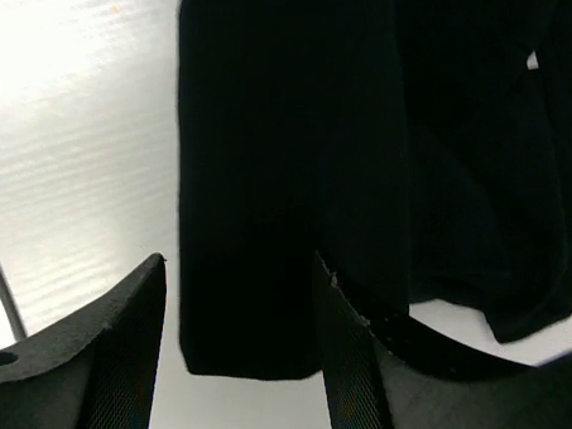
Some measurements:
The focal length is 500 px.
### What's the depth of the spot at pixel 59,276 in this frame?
8.3 in

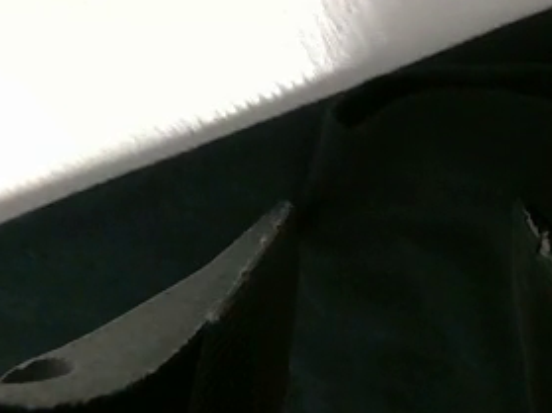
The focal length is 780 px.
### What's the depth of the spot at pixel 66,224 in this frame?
7.3 in

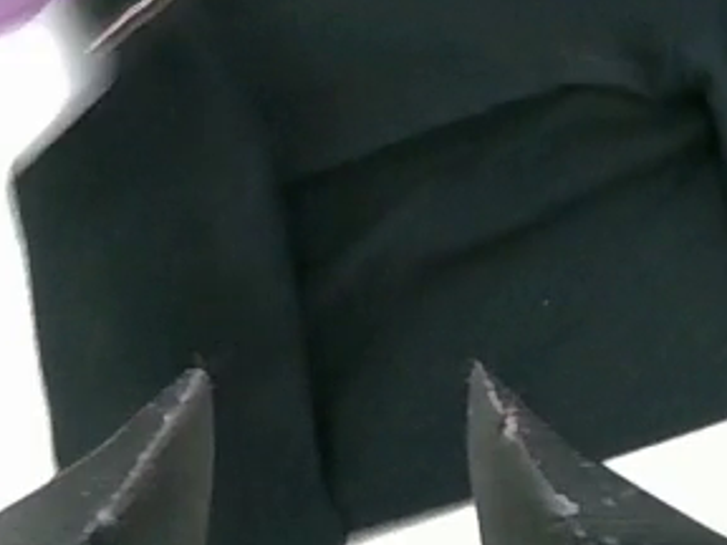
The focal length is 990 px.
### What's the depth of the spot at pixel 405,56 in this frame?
13.1 in

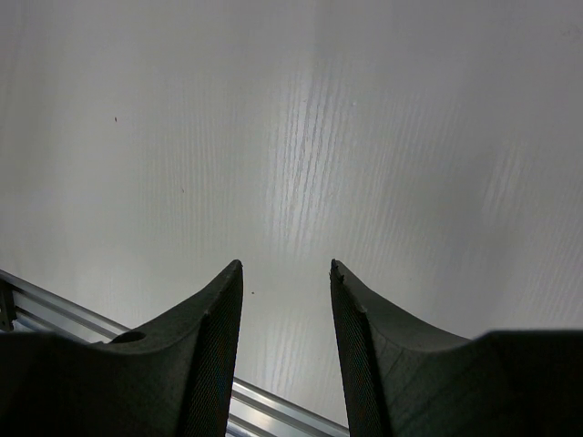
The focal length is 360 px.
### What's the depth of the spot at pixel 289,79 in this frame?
8.7 in

